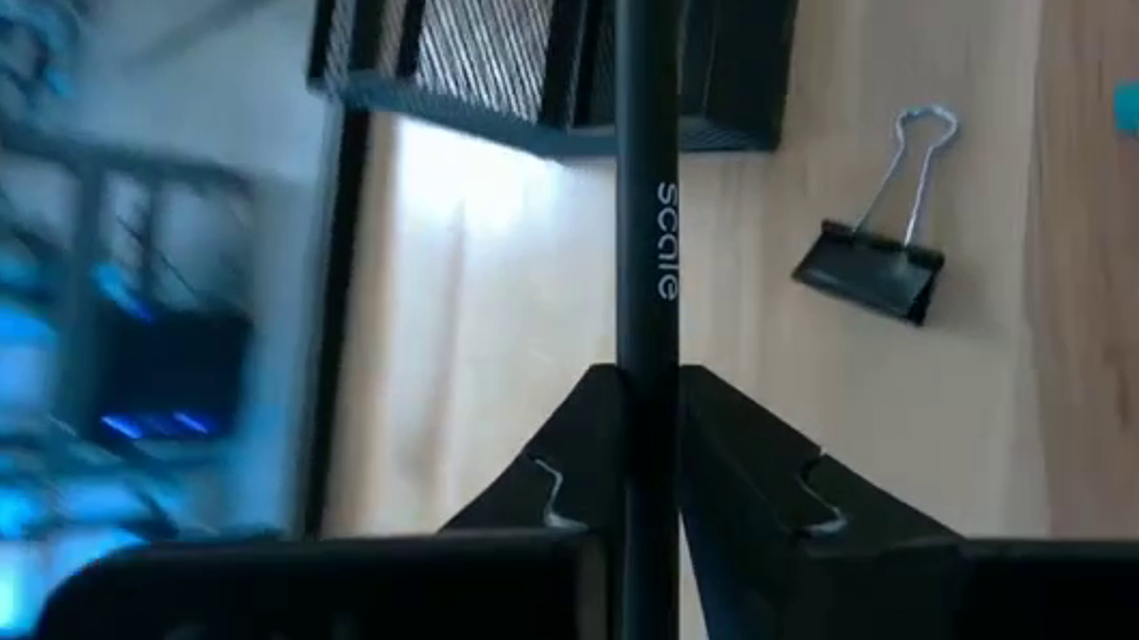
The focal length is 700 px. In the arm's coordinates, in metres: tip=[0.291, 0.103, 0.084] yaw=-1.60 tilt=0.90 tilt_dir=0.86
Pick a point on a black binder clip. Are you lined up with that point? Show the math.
Black binder clip: at (871, 258)
Where the gripper would land if it went straight down: (924, 401)
Error right in the image ≈ -0.010 m
Error up in the image ≈ 0.040 m
Image right, in the arm's axes = (cos(yaw), sin(yaw)) = (cos(-1.60), sin(-1.60)) = (-0.029, -1.000)
Image up, in the arm's axes = (-sin(yaw), cos(yaw)) = (1.000, -0.029)
Move = error right × image right + error up × image up = -0.010 × (-0.029, -1.000) + 0.040 × (1.000, -0.029) = (0.040, 0.009) m
Goal = tip + move = (0.291, 0.103) + (0.040, 0.009) = (0.331, 0.112) m
Length of the move = √(0.040² + 0.009²) = 0.041 m
Lined up (within 0.02 m)? 0.041 ≥ 0.02, so no
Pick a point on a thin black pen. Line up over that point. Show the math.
Thin black pen: at (647, 211)
Where the gripper would land if it went straight down: (924, 401)
Error right in the image ≈ 0.011 m (measured parallel to the ground, though from here the point appears left of the landing spot)
Error up in the image ≈ 0.025 m
Image right, in the arm's axes = (cos(yaw), sin(yaw)) = (cos(-1.60), sin(-1.60)) = (-0.029, -1.000)
Image up, in the arm's axes = (-sin(yaw), cos(yaw)) = (1.000, -0.029)
Move = error right × image right + error up × image up = 0.011 × (-0.029, -1.000) + 0.025 × (1.000, -0.029) = (0.025, -0.012) m
Goal = tip + move = (0.291, 0.103) + (0.025, -0.012) = (0.316, 0.091) m
Length of the move = √(0.025² + (-0.012)²) = 0.028 m
Lined up before moving (within 0.02 m)? 0.028 ≥ 0.02, so no
